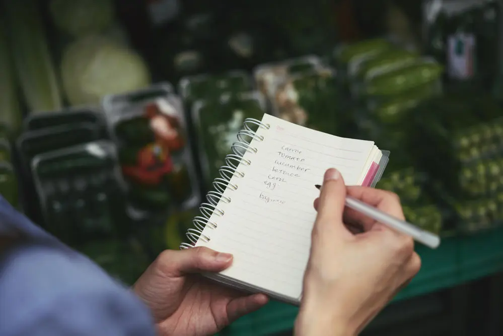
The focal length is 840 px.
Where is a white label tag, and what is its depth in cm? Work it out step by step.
Location: (461, 56)
Opposite edges: (460, 78), (462, 32)
Size in the image = √((462 − 460)² + (78 − 32)²) = 46 px
Real size ≈ 8.2 cm
Depth = focal length × real size / size in the image = 840 × 8.2 / 46 = 149.7 cm
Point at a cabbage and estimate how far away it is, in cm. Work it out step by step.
Location: (100, 69)
Opposite edges: (61, 71), (146, 67)
Size in the image = √((146 − 61)² + (71 − 67)²) = 85 px
Real size ≈ 15.1 cm
Depth = focal length × real size / size in the image = 840 × 15.1 / 85 = 149.2 cm
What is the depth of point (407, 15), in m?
1.605
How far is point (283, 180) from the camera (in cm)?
95.3
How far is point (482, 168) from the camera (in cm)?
135.5
